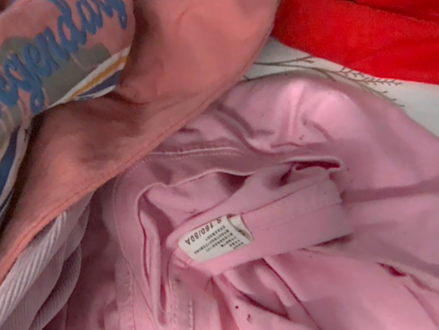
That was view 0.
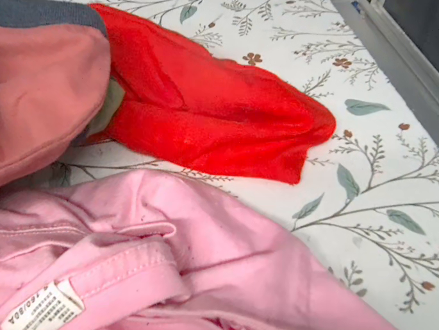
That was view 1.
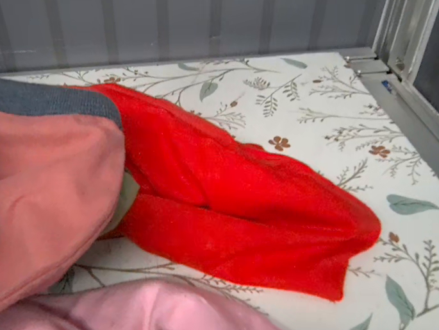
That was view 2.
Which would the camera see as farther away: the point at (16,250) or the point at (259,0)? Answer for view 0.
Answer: point at (259,0)
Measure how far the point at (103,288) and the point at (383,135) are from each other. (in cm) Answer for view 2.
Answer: 24.7
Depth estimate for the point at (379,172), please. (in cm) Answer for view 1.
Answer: 29.8
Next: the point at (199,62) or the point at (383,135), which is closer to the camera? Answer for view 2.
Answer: point at (383,135)
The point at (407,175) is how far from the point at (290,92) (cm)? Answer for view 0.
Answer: 7.3
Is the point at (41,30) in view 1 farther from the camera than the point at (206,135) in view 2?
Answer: No
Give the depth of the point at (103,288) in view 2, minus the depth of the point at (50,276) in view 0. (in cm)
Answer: 5.2
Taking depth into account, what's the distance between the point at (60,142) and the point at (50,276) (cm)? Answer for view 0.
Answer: 5.3
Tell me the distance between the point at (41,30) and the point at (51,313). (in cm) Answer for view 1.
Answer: 14.8
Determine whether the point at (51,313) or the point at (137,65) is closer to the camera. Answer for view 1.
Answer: point at (51,313)
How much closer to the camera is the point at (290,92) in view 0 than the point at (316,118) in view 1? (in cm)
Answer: 4.4
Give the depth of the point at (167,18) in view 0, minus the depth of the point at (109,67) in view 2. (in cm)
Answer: -21.1
